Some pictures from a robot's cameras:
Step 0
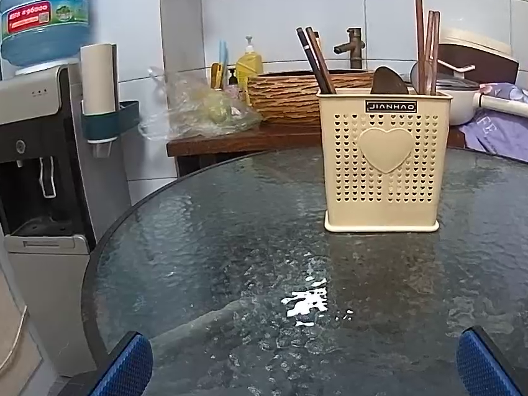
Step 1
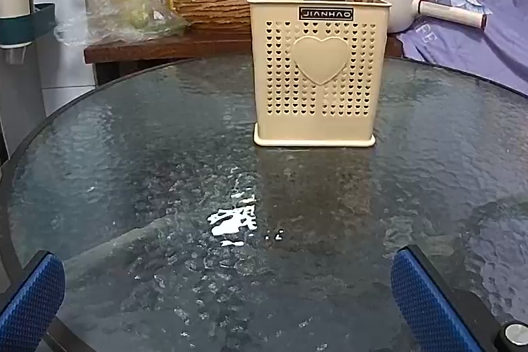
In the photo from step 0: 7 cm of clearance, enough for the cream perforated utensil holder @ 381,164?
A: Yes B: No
B
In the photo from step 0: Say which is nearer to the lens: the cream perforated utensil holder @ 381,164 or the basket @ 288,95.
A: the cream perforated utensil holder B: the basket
A
